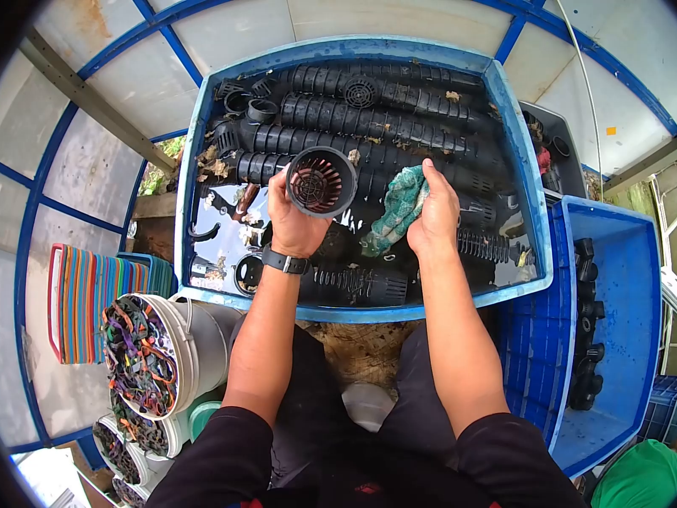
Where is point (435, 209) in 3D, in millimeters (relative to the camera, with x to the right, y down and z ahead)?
(120, -56, 306)

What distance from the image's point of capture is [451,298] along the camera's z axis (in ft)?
0.990

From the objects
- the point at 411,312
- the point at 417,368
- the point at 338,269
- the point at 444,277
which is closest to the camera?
the point at 444,277

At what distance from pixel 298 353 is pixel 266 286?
13.8 centimetres

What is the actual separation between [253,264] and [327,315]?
17.0cm

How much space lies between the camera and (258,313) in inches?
12.99

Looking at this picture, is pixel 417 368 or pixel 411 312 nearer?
pixel 417 368

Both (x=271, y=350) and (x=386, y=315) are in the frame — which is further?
(x=386, y=315)

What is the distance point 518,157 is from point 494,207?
153 millimetres

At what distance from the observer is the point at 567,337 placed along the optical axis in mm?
375

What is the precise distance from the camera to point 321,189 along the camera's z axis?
34.8 centimetres

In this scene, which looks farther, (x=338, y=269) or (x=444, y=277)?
(x=338, y=269)

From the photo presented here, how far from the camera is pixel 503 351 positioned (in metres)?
0.664

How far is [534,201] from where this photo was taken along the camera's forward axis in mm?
428

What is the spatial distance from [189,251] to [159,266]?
48.8 cm

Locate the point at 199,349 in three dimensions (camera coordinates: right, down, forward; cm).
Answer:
(-33.6, 22.4, 52.8)

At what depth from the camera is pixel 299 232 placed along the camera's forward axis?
0.331 m

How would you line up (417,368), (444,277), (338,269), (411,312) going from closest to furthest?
(444,277) → (417,368) → (411,312) → (338,269)

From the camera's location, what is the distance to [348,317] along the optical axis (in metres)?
0.433

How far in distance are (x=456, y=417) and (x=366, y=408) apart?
15.08 inches

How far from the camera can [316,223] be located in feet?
1.191

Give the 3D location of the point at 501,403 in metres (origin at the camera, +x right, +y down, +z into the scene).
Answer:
(0.215, 0.202, 0.254)

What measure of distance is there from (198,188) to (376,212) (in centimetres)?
40.5
